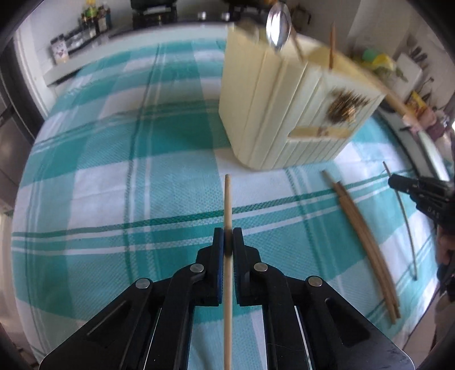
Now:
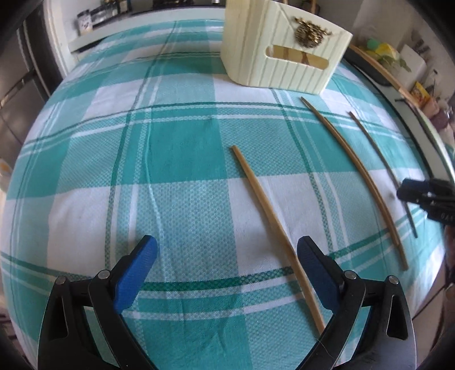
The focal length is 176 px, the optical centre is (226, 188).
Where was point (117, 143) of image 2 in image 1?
[124, 276]
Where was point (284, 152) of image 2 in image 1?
[302, 270]
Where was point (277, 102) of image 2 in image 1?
[294, 191]
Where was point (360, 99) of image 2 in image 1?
[369, 142]
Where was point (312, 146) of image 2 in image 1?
[328, 249]
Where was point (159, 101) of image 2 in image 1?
[156, 212]
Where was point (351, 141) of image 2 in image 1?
[364, 220]
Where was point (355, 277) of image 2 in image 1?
on the gripper
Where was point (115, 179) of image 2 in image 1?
hidden
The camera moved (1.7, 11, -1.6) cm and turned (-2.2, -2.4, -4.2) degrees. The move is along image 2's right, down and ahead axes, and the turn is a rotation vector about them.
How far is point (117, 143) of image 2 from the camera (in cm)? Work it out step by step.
In image 1: (124, 276)
Lens distortion: too large to triangulate
Depth by eye ≈ 14.3 cm
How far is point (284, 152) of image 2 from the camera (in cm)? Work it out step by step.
In image 1: (302, 270)
Lens distortion: too large to triangulate
Depth by eye ≈ 15.7 cm
